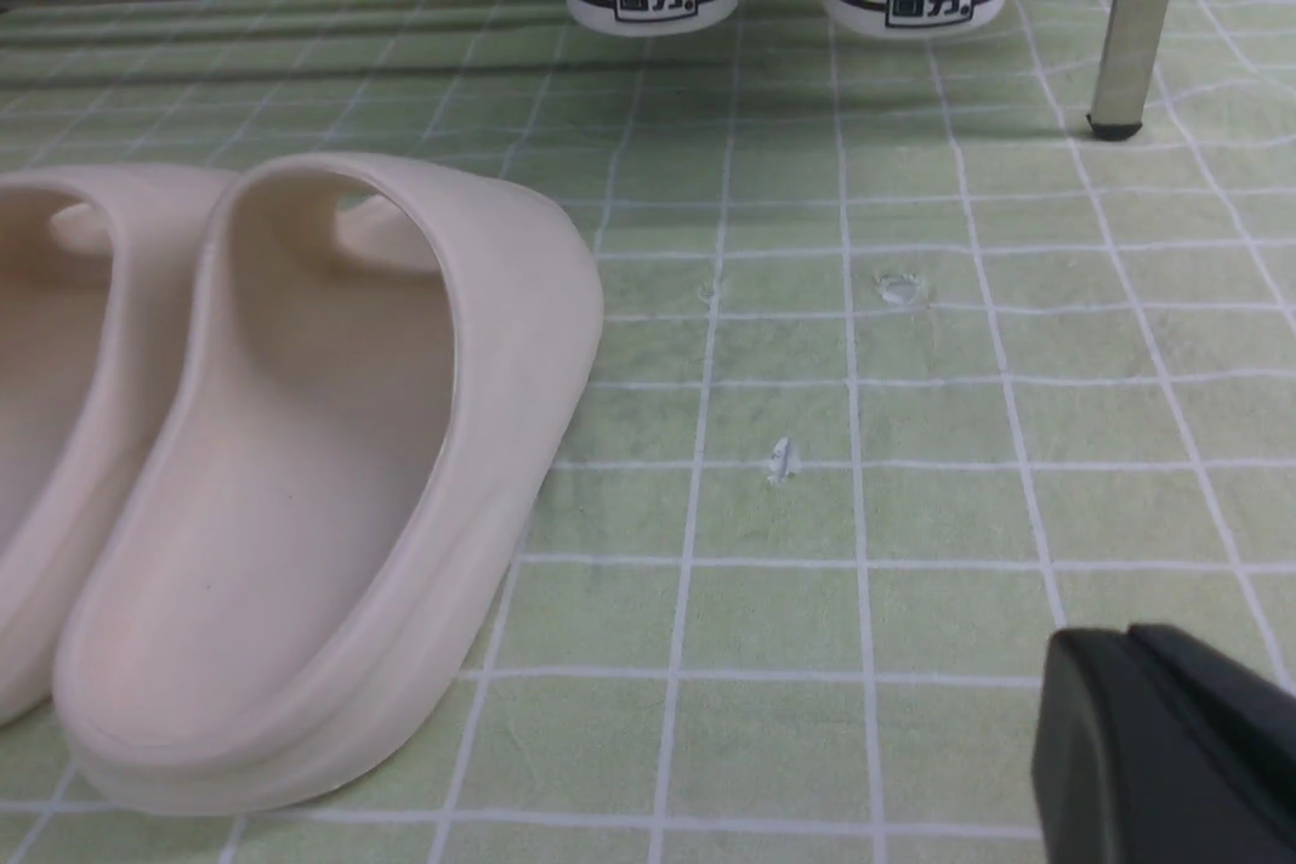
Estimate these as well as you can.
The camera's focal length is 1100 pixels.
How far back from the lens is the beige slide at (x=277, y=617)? roughly 286 millimeters
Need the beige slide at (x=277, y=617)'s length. roughly 194 millimeters
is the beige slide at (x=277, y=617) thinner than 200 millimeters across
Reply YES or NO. YES
